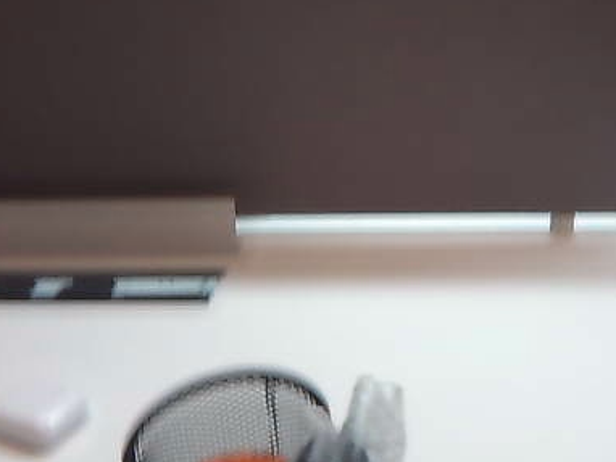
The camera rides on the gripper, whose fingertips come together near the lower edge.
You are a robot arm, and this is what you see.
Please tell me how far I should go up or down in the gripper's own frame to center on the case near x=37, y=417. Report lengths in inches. down 11.9 in
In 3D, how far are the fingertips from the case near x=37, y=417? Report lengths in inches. approximately 17.7 in
